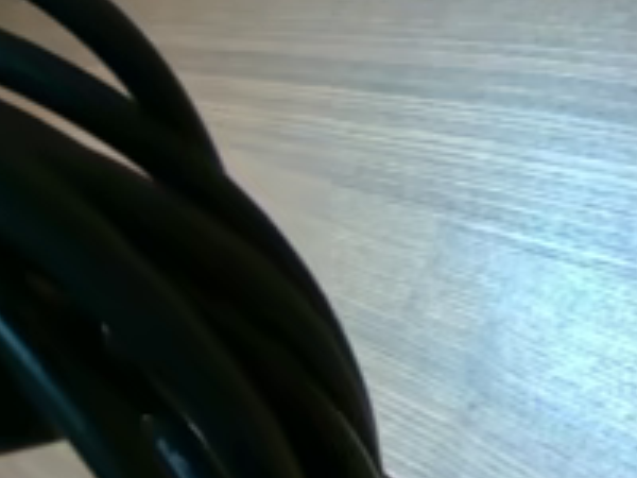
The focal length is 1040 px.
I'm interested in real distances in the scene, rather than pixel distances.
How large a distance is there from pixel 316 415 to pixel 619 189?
0.259 metres

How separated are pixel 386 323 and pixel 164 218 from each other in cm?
29.7

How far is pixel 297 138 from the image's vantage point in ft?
1.464

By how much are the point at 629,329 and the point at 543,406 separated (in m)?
0.035

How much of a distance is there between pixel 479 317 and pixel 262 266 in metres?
0.267

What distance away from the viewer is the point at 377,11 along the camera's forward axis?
44.1cm

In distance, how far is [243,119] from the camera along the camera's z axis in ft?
1.569

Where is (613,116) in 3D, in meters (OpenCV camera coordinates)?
(0.096, -0.040, 0.335)

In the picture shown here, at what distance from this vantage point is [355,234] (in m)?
0.399

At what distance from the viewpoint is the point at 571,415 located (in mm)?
308

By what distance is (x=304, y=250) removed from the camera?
0.416 metres

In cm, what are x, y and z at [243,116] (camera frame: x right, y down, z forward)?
(-3.5, -5.8, 47.9)

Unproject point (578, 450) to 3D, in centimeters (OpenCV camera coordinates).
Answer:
(7.5, 6.1, 30.3)

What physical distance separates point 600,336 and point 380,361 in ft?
0.278

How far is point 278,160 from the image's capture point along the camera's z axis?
449 millimetres

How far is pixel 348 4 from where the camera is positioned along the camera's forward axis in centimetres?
45.6

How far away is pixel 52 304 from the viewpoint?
0.070 meters
